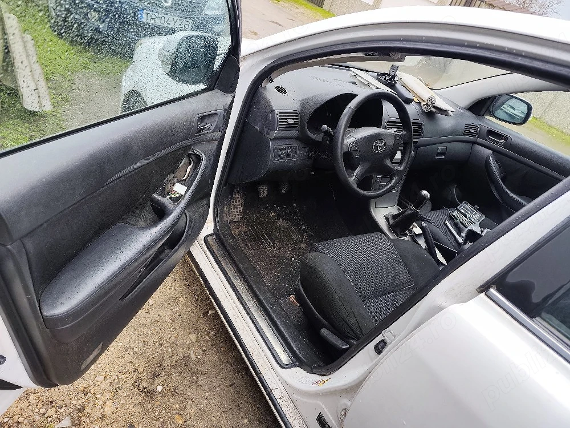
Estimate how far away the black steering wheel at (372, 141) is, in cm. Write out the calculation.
Edges: (371, 90), (371, 199)
Physical size ≈ 39.3 cm
Apparent size = 199 - 90 = 109 px
Focal length ≈ 380 px
Distance from the camera = focal length × physical size / apparent size = 380 × 39.3 / 109 = 137.0 cm
